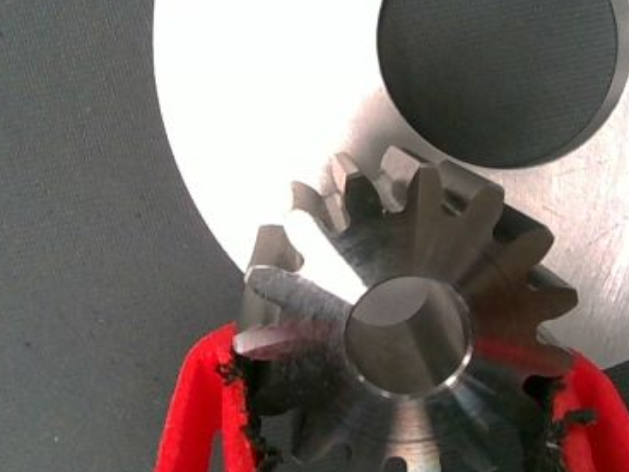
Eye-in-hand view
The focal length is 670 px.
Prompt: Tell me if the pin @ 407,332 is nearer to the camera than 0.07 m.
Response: No.

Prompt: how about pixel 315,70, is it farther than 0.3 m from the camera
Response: No.

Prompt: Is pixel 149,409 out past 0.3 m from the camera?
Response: No.

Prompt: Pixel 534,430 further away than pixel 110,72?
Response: No.

